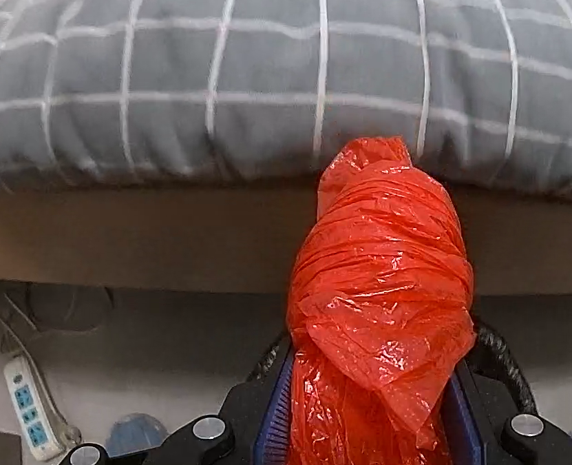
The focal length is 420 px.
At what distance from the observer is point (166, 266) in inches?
13.78

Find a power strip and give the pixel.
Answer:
(28, 408)

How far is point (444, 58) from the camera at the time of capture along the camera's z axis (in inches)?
6.93

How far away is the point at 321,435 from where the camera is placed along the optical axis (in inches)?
3.27

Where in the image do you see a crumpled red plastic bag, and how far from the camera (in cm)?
[376, 293], 9.5 cm

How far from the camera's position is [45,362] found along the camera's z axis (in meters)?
0.61

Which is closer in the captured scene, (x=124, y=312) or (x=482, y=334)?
(x=482, y=334)

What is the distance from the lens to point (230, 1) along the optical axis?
0.600 feet

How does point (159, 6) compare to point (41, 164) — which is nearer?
point (159, 6)

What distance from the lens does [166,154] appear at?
0.652 feet

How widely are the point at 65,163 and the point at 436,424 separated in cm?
21.1

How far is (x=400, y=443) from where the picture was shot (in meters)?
0.08

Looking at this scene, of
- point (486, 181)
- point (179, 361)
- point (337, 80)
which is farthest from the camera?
point (179, 361)

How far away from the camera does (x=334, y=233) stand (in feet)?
0.36

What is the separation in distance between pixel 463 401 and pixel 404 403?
1.3 centimetres

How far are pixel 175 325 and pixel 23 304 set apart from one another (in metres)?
0.30

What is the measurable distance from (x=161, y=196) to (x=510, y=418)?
23.3 cm

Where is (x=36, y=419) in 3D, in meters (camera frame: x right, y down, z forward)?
(-0.409, 0.279, 0.537)

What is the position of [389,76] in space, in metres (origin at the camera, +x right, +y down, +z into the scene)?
(0.044, -0.071, 0.177)
